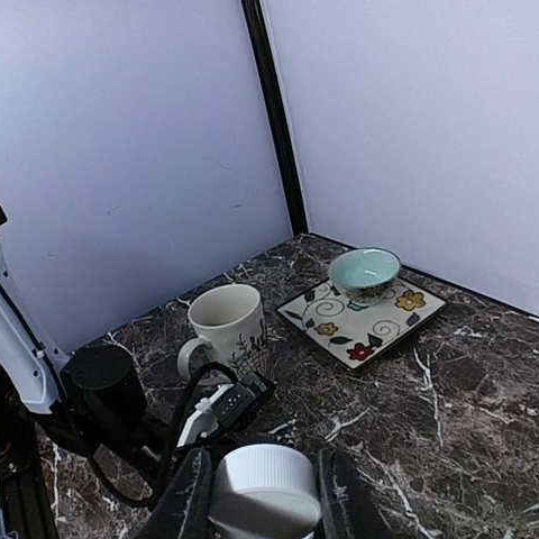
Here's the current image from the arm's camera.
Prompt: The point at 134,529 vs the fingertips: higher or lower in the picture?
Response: Lower.

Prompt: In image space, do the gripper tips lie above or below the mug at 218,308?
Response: Below.

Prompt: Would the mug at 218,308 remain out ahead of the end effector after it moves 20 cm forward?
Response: Yes.

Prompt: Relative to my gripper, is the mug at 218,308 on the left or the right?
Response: Left.

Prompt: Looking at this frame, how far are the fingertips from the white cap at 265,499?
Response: About 17 mm.

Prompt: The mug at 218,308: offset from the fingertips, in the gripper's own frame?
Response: Left 62 mm, down 175 mm, forward 372 mm.

